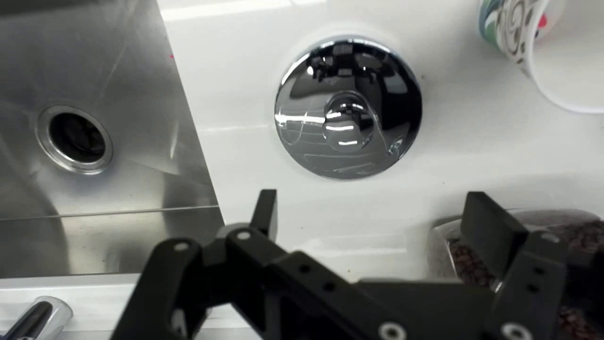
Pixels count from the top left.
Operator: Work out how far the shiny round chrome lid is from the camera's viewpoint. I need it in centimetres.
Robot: 31.5
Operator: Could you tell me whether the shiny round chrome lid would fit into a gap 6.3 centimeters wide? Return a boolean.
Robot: False
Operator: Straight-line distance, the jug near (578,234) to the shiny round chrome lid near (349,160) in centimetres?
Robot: 18.8
